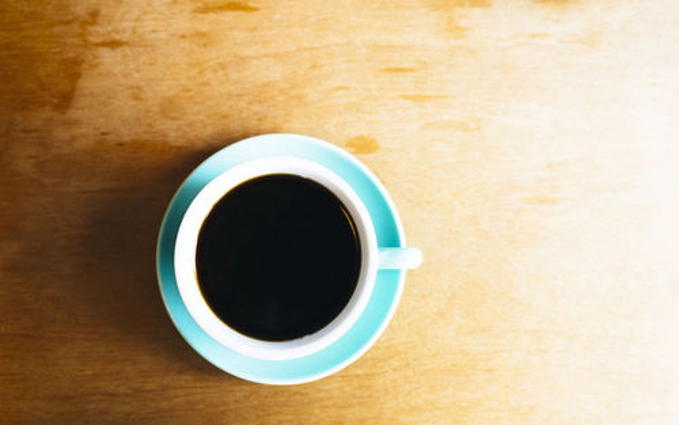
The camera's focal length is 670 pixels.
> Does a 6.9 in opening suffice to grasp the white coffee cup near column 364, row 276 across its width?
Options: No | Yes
Yes
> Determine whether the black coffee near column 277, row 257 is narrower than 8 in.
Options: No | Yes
Yes
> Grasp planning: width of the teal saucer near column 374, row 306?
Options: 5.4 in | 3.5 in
5.4 in
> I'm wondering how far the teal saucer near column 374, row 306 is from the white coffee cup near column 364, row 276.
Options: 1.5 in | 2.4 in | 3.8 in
1.5 in
